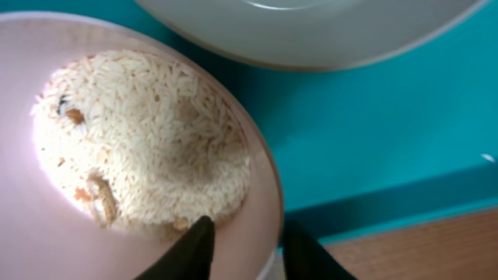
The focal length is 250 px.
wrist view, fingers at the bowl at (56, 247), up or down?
Per the wrist feed, pointing the jaws at the bowl at (56, 247) needs a move down.
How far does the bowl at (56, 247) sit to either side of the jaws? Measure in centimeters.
Measured sideways from the fingers, the position of the bowl at (56, 247) is 9.2 cm to the left.
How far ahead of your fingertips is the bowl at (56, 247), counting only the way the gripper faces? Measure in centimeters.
Measured along the approach axis, the fingertips are short of the bowl at (56, 247) by 1.4 cm.
